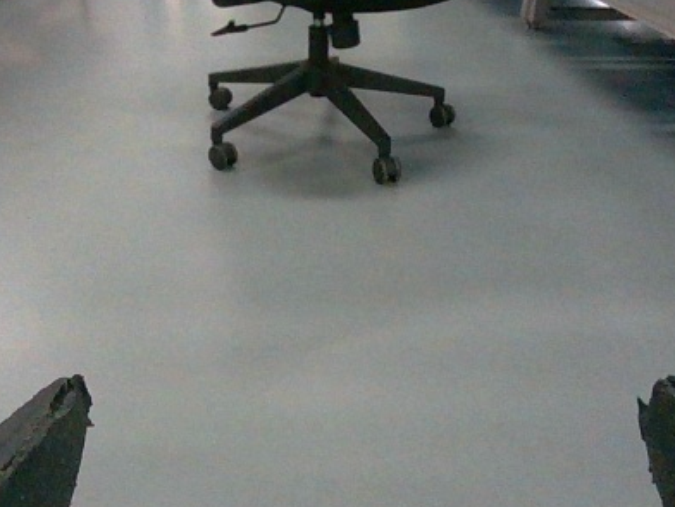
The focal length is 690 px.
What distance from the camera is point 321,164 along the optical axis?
156.5cm

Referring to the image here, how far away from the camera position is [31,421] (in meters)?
0.087

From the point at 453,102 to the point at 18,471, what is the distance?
6.412 feet

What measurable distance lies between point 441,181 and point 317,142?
338 millimetres

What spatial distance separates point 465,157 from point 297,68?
1.492 ft

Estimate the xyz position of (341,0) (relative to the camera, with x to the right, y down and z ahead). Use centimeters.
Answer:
(0.7, -47.0, 127.5)

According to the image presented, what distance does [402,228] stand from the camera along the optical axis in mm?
1334

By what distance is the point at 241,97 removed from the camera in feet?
6.314

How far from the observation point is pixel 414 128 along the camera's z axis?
1770mm

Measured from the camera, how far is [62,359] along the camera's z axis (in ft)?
3.197

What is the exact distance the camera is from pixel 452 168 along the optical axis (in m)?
1.578

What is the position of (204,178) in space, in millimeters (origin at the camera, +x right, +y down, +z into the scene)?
(-293, -164, 1491)

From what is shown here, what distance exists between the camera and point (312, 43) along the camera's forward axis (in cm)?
164.6

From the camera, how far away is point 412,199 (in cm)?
143.6

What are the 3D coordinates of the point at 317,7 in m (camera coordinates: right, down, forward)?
(-0.038, -0.464, 1.292)
